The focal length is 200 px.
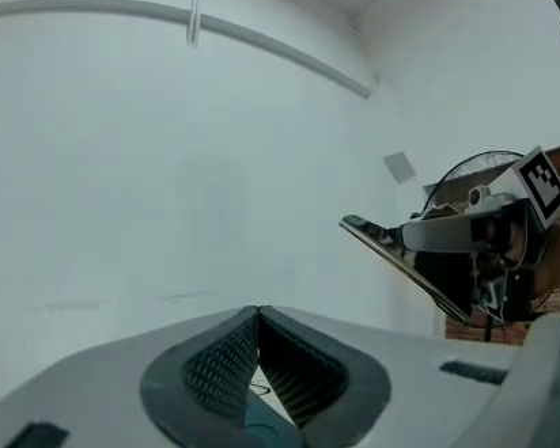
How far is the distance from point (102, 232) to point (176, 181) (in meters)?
0.251

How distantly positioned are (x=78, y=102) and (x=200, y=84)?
418mm

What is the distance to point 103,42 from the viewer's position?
39.7cm

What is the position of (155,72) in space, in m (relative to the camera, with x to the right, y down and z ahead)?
(-0.414, -0.519, 0.514)

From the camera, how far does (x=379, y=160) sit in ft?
4.072

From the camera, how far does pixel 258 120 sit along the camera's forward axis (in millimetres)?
738

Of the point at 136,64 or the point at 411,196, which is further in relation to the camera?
the point at 411,196

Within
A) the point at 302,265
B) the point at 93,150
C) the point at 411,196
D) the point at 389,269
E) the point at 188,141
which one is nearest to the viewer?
the point at 93,150

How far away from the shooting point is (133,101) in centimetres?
47.4

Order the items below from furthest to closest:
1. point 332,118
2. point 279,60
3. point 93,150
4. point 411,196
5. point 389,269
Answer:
point 411,196 → point 389,269 → point 332,118 → point 279,60 → point 93,150

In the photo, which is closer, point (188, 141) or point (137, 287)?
point (137, 287)

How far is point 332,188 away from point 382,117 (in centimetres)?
81.6

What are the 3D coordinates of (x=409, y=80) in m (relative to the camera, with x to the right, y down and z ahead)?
(0.966, -0.997, 1.170)

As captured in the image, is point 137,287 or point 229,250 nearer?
point 137,287

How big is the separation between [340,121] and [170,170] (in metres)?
0.934

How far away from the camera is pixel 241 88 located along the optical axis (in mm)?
706

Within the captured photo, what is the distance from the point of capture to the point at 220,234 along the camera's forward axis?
1.998 feet

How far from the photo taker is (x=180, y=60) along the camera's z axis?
56.6 centimetres

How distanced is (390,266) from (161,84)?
4.662ft

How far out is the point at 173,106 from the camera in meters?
0.549

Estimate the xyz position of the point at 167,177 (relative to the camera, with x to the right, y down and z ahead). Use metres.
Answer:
(-0.324, -0.134, 0.529)

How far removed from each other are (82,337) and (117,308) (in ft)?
0.425

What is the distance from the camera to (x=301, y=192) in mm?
813
